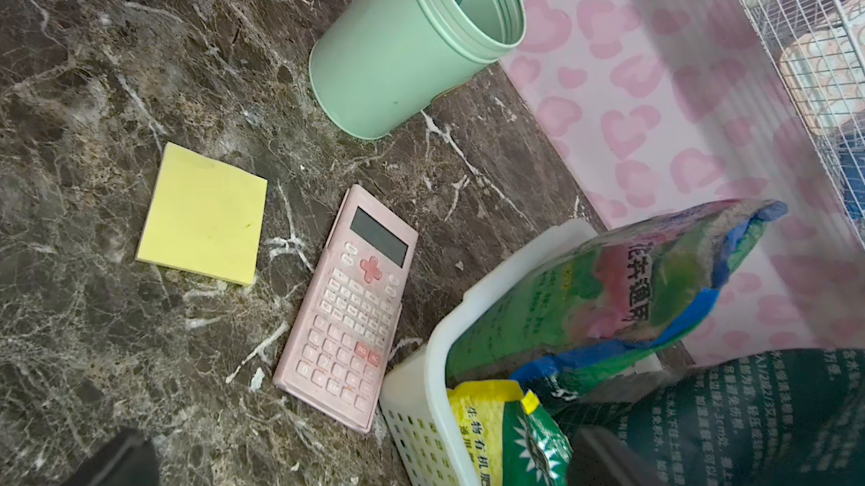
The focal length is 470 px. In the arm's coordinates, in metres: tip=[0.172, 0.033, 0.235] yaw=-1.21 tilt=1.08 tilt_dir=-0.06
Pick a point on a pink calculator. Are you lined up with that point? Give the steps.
Pink calculator: at (333, 364)
Where the gripper would land if lowered vertically: (108, 445)
Error right in the image: about 0.130 m
Error up in the image: about 0.048 m
Image right, in the arm's axes = (cos(yaw), sin(yaw)) = (cos(-1.21), sin(-1.21)) = (0.353, -0.936)
Image up, in the arm's axes = (-sin(yaw), cos(yaw)) = (0.936, 0.353)
Move = error right * image right + error up * image up = 0.130 * (0.353, -0.936) + 0.048 * (0.936, 0.353) = (0.091, -0.105) m
Goal = tip + move = (0.172, 0.033) + (0.091, -0.105) = (0.263, -0.072) m
Distance to move = sqrt(0.091^2 + (-0.105)^2) = 0.139 m
Lined up (within 0.02 m)? 0.139 >= 0.02, so no
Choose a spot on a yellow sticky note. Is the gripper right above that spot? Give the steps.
Yellow sticky note: at (206, 213)
Where the gripper would land if lowered vertically: (108, 445)
Error right in the image: about 0.028 m
Error up in the image: about 0.131 m
Image right, in the arm's axes = (cos(yaw), sin(yaw)) = (cos(-1.21), sin(-1.21)) = (0.353, -0.936)
Image up, in the arm's axes = (-sin(yaw), cos(yaw)) = (0.936, 0.353)
Move = error right * image right + error up * image up = 0.028 * (0.353, -0.936) + 0.131 * (0.936, 0.353) = (0.133, 0.020) m
Goal = tip + move = (0.172, 0.033) + (0.133, 0.020) = (0.305, 0.053) m
Distance to move = sqrt(0.133^2 + 0.020^2) = 0.134 m
Lined up (within 0.02 m)? 0.134 >= 0.02, so no
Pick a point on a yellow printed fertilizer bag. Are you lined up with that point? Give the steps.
Yellow printed fertilizer bag: at (516, 446)
Where the gripper would land if lowered vertically: (108, 445)
Error right in the image: about 0.188 m
Error up in the image: about 0.000 m
Image right, in the arm's axes = (cos(yaw), sin(yaw)) = (cos(-1.21), sin(-1.21)) = (0.353, -0.936)
Image up, in the arm's axes = (-sin(yaw), cos(yaw)) = (0.936, 0.353)
Move = error right * image right + error up * image up = 0.188 * (0.353, -0.936) + 0.000 * (0.936, 0.353) = (0.066, -0.176) m
Goal = tip + move = (0.172, 0.033) + (0.066, -0.176) = (0.238, -0.143) m
Distance to move = sqrt(0.066^2 + (-0.176)^2) = 0.188 m
Lined up (within 0.02 m)? 0.188 >= 0.02, so no
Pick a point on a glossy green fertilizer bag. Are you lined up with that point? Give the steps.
Glossy green fertilizer bag: at (615, 299)
Where the gripper would land if lowered vertically: (108, 445)
Error right in the image: about 0.206 m
Error up in the image: about 0.069 m
Image right, in the arm's axes = (cos(yaw), sin(yaw)) = (cos(-1.21), sin(-1.21)) = (0.353, -0.936)
Image up, in the arm's axes = (-sin(yaw), cos(yaw)) = (0.936, 0.353)
Move = error right * image right + error up * image up = 0.206 * (0.353, -0.936) + 0.069 * (0.936, 0.353) = (0.137, -0.168) m
Goal = tip + move = (0.172, 0.033) + (0.137, -0.168) = (0.309, -0.135) m
Distance to move = sqrt(0.137^2 + (-0.168)^2) = 0.217 m
Lined up (within 0.02 m)? 0.217 >= 0.02, so no
